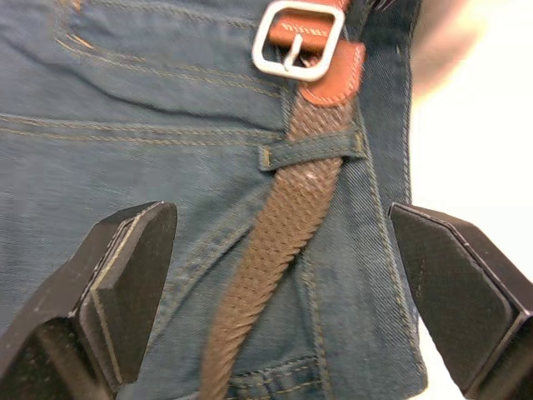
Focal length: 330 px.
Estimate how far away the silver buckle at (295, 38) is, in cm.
17.5
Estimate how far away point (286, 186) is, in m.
0.161
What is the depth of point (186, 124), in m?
0.182
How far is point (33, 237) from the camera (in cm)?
16.8
